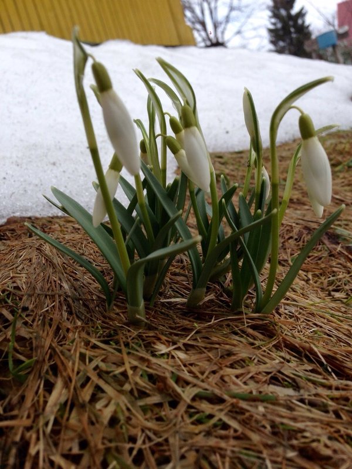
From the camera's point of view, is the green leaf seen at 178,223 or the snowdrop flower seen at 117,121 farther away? The green leaf.
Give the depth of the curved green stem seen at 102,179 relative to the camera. 21.0cm.
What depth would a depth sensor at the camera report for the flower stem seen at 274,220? 23.8cm.
